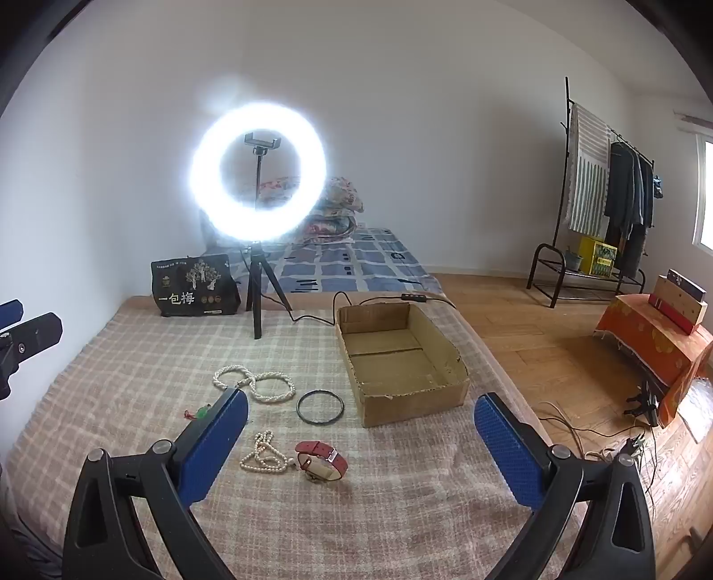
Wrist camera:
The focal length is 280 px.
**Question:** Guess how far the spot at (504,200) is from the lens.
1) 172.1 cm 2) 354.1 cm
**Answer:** 1

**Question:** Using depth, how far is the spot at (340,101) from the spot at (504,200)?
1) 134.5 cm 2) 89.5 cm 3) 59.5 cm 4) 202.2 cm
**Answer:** 1

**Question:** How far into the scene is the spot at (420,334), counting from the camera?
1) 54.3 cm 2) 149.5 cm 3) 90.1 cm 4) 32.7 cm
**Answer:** 1

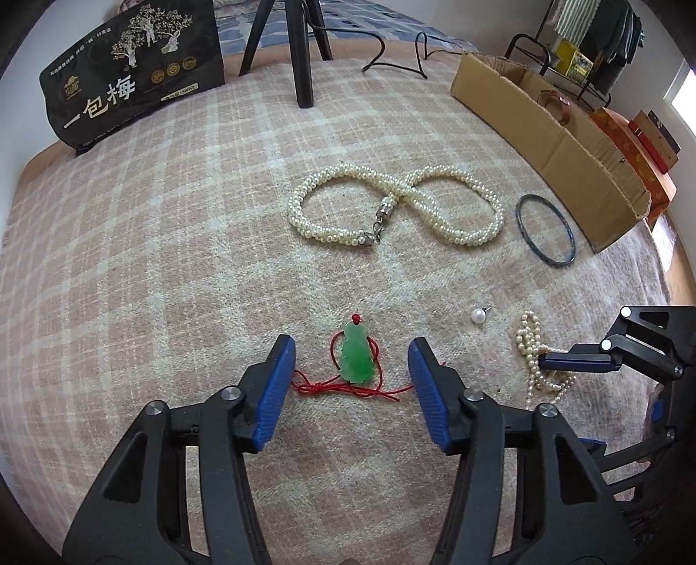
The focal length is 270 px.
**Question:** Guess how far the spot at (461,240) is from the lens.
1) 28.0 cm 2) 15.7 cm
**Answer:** 2

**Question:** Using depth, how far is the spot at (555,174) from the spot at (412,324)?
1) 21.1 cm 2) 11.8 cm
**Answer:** 1

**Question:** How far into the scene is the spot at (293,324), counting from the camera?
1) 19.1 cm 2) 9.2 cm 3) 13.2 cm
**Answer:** 3

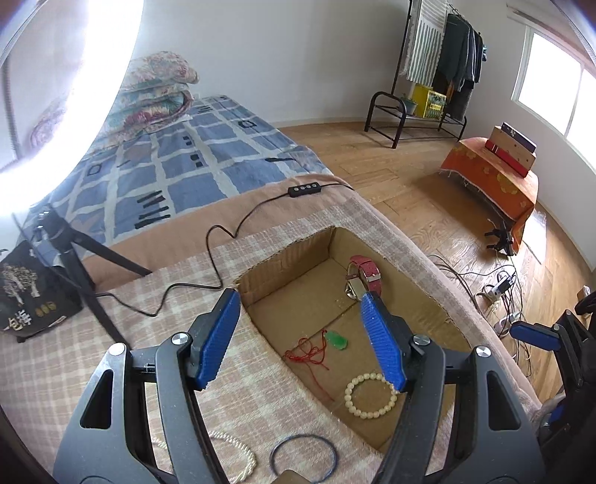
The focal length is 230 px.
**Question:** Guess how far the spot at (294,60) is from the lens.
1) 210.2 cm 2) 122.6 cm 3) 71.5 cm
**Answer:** 2

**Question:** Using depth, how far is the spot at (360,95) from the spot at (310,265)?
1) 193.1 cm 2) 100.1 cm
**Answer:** 1

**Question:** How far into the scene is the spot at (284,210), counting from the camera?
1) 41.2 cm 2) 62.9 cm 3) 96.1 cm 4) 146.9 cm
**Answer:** 1

